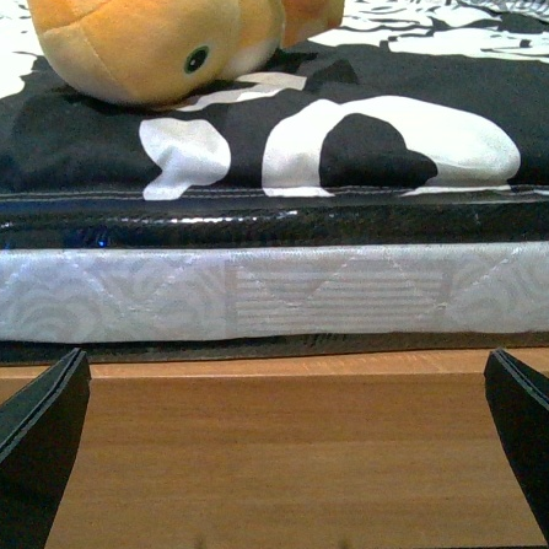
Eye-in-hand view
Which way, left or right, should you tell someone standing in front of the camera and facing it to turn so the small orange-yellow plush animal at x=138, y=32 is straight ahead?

right

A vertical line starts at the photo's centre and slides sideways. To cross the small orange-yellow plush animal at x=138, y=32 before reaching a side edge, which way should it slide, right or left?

left

